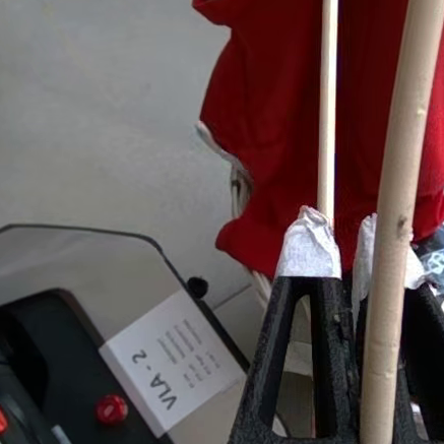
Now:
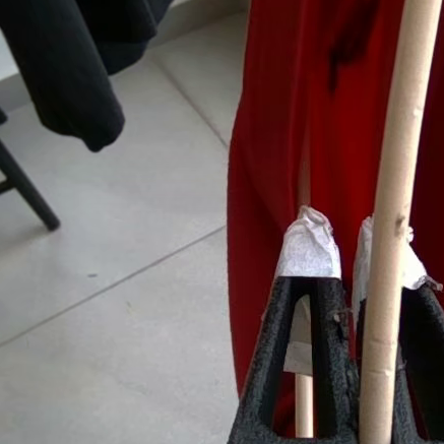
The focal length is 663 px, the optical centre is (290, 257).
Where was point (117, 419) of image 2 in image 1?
[45, 125]
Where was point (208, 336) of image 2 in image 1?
[136, 39]
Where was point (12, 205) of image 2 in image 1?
out of view
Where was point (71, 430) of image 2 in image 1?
out of view
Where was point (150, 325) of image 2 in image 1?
[71, 27]
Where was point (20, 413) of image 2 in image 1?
out of view
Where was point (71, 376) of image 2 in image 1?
out of view
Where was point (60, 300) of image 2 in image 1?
out of view
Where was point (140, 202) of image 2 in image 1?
out of view
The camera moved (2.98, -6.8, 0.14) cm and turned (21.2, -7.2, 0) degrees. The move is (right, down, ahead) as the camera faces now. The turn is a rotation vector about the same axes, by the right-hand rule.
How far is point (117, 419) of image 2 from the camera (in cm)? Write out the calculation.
In image 1: (45, 125)
Lens distortion: small
With the camera's turn undone = (45, 125) rotated by (-21.2, 7.2, 0) degrees = (138, 374)
Disparity in y = 374 − 419 = -45 px
Pixels from centre = 374 − 257 = 117 px
Depth = (focal length × move down − pixels from centre × move ahead) / disparity = (663 × (-6.8) − 117 × 0.14) / (-45) = (-4508.4 − 16.38) / (-45) = -4524.78 / (-45) = 100.6 cm
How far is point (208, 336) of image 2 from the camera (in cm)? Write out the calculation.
In image 1: (136, 39)
Lens distortion: small
With the camera's turn undone = (136, 39) rotated by (-21.2, 7.2, 0) degrees = (228, 294)
Disparity in y = 294 − 336 = -42 px
Pixels from centre = 294 − 257 = 37 px
Depth = (focal length × move down − pixels from centre × move ahead) / disparity = (663 × (-6.8) − 37 × 0.14) / (-42) = (-4508.4 − 5.18) / (-42) = -4513.58 / (-42) = 107.5 cm
